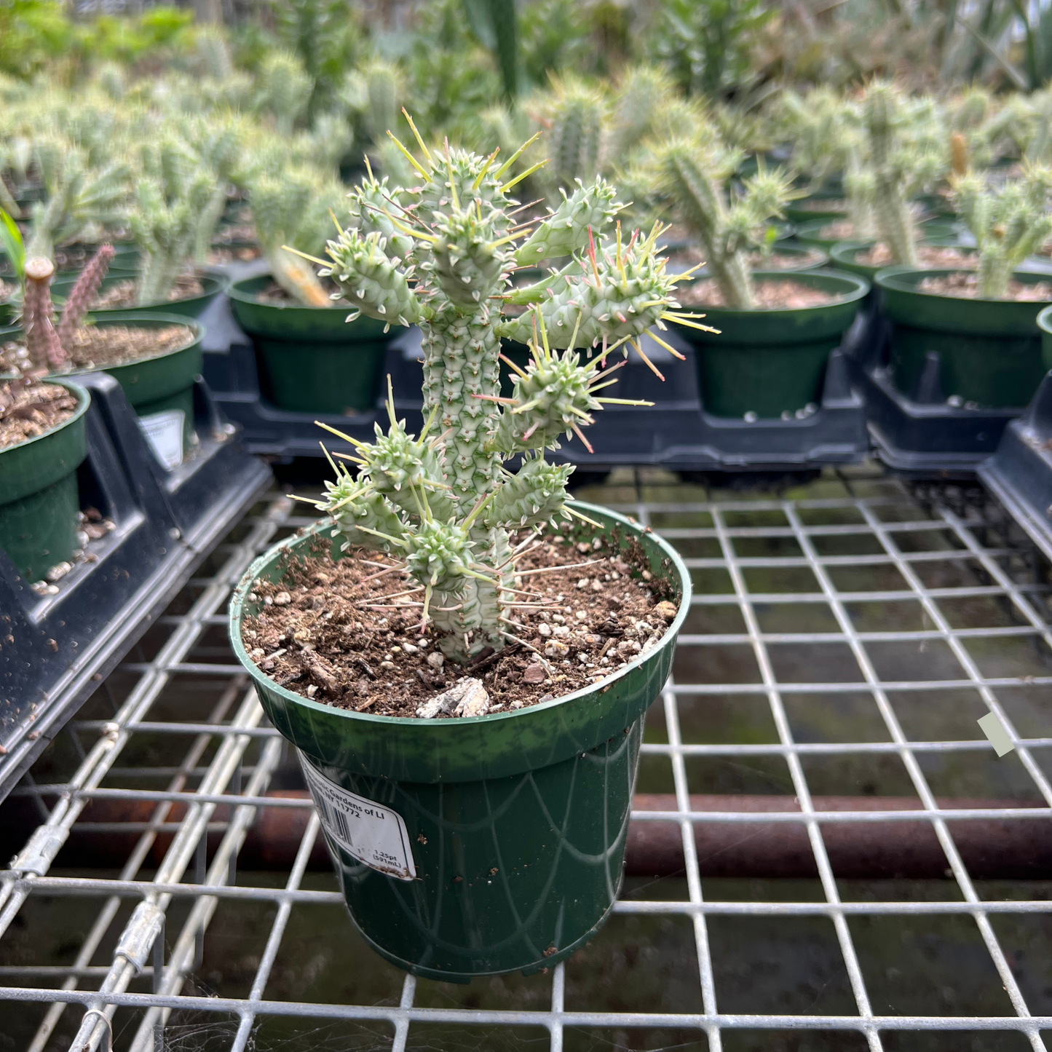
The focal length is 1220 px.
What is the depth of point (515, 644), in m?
0.45
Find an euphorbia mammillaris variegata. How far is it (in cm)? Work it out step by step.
Pixel: (460, 345)
Opposite edges: (443, 648), (510, 160)
Size in pixels = √((510 - 443)² + (648 - 160)²) = 493 px
True size ≈ 15.7 cm
Distance = focal length × true size / size in pixels = 1220 × 15.7 / 493 = 38.9 cm
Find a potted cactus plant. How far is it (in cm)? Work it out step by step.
Pixel: (464, 614)
Opposite edges: (458, 980), (489, 159)
Size in pixels = √((489 - 458)² + (980 - 159)²) = 822 px
True size ≈ 27.5 cm
Distance = focal length × true size / size in pixels = 1220 × 27.5 / 822 = 40.8 cm
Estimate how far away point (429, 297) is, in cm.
39.2
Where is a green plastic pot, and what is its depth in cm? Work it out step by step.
Pixel: (483, 799)
Opposite edges: (327, 832), (635, 769)
Size in pixels = √((635 - 327)² + (832 - 769)²) = 314 px
True size ≈ 10.5 cm
Distance = focal length × true size / size in pixels = 1220 × 10.5 / 314 = 40.8 cm
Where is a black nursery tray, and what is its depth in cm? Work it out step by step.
Pixel: (612, 428)
Opposite edges: (212, 386), (865, 439)
Size in pixels = √((865 - 212)² + (439 - 386)²) = 655 px
True size ≈ 40.0 cm
Distance = focal length × true size / size in pixels = 1220 × 40.0 / 655 = 74.5 cm
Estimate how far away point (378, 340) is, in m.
0.76
